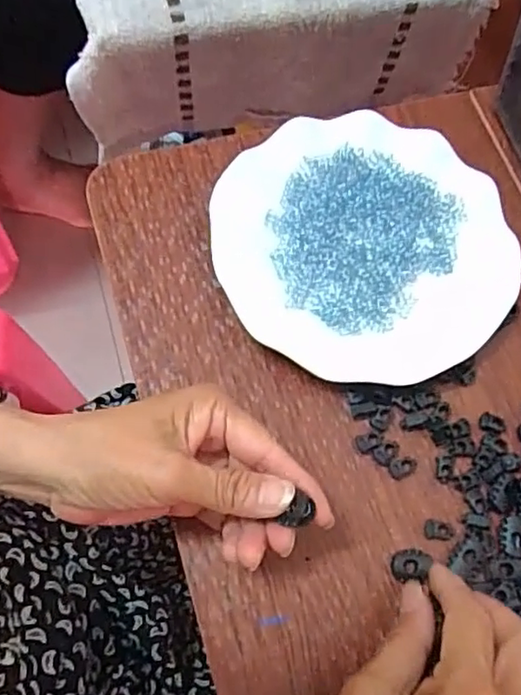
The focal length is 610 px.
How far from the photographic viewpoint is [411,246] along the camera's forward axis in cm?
38.8

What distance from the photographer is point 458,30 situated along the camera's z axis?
1.837 ft

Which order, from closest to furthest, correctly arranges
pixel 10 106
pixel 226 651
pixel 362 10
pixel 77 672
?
pixel 226 651 < pixel 77 672 < pixel 362 10 < pixel 10 106

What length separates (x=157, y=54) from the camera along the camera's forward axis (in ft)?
1.68

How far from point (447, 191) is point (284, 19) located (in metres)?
0.23

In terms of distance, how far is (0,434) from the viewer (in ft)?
0.94

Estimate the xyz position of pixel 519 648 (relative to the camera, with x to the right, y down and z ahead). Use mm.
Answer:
(111, 129, 251)

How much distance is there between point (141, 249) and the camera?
0.39 m

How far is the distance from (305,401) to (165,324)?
0.316 ft

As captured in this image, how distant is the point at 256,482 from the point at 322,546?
0.244 feet

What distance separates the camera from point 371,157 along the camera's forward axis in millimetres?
400

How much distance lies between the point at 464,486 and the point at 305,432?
0.10m

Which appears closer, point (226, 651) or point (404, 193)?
point (226, 651)

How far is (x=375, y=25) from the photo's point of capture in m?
0.53

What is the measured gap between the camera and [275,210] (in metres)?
0.39

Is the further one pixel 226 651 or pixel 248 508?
pixel 226 651

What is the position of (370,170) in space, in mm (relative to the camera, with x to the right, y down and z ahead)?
(73, -116, 399)

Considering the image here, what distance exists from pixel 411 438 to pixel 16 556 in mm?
248

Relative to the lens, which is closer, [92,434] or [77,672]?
[92,434]

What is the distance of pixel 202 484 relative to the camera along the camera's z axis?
0.27 m

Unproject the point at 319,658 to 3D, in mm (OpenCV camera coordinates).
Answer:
(31, 162, 313)

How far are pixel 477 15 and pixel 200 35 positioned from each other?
254mm

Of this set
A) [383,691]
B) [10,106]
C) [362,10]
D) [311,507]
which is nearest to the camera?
[383,691]
